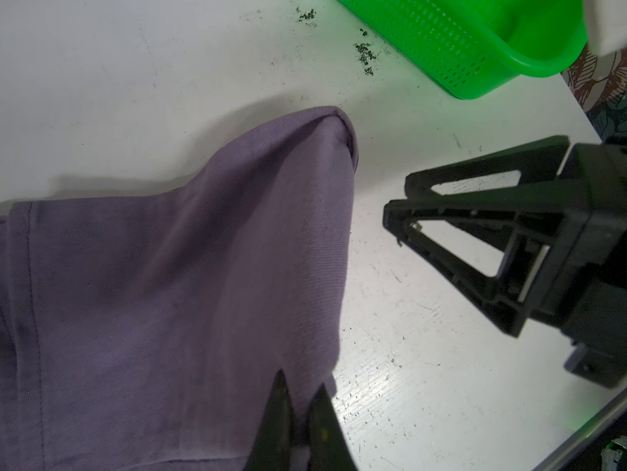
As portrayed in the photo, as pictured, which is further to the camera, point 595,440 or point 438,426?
point 595,440

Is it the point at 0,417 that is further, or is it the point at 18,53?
the point at 18,53

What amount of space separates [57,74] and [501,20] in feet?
1.940

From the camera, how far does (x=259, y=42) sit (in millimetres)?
324

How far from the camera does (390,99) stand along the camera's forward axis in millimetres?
348

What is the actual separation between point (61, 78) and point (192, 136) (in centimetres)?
15.2

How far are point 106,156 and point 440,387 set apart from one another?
1.393 ft

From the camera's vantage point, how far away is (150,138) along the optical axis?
0.276 m

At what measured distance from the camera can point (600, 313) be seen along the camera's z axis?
0.103 metres

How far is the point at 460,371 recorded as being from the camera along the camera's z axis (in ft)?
0.996

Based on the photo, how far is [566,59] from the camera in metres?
0.278

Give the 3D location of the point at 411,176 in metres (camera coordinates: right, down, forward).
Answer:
(0.066, -0.038, 0.184)

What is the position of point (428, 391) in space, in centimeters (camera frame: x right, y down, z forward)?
(12.0, 15.5, 29.2)

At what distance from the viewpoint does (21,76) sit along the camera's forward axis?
10.20 inches

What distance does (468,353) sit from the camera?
30.9cm

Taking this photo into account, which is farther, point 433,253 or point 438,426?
point 438,426

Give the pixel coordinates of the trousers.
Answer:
(166, 285)

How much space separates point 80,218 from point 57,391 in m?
0.132
